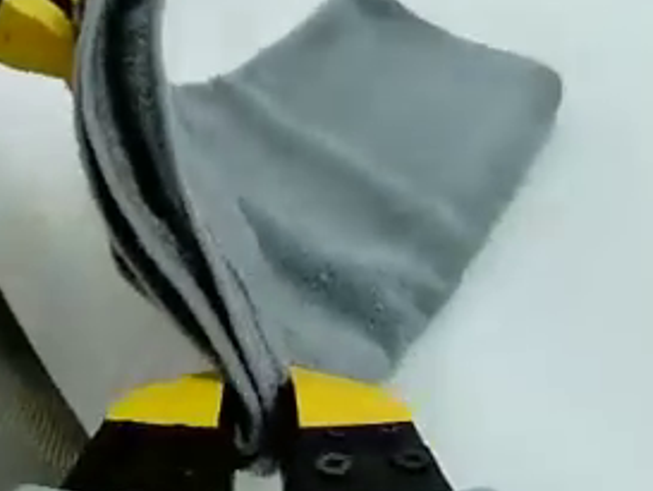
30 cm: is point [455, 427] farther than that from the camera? No
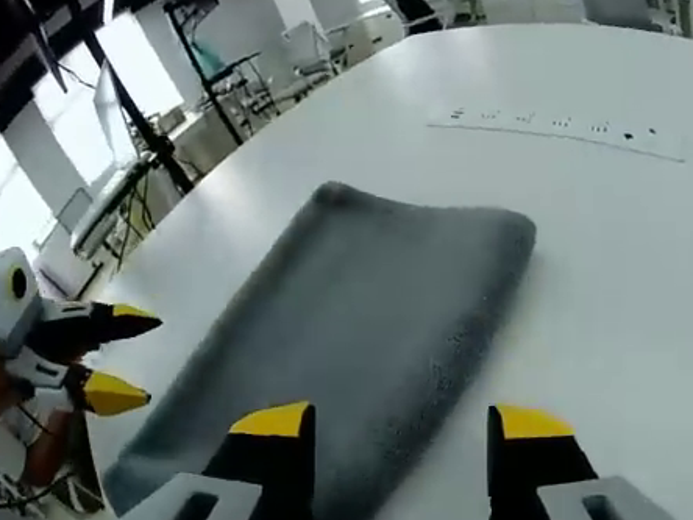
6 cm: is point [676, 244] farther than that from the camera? Yes
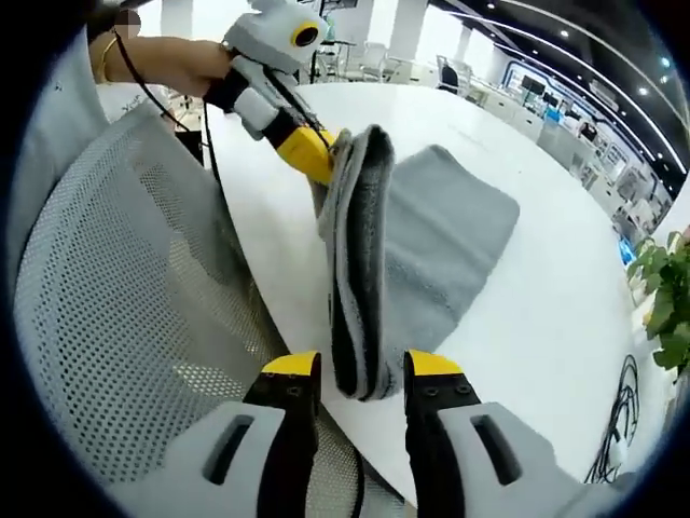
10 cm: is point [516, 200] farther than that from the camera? Yes
